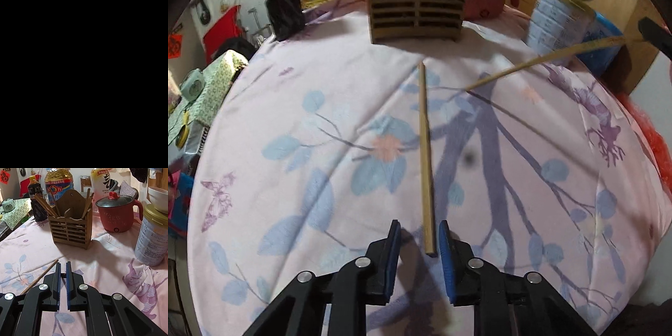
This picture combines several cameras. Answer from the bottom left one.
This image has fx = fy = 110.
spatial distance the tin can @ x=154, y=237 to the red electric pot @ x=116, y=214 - 17.8 cm
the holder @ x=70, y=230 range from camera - 36.7 cm
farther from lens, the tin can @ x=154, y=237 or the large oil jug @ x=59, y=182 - the large oil jug
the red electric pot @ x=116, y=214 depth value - 39.1 cm
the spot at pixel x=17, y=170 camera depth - 206.6 cm
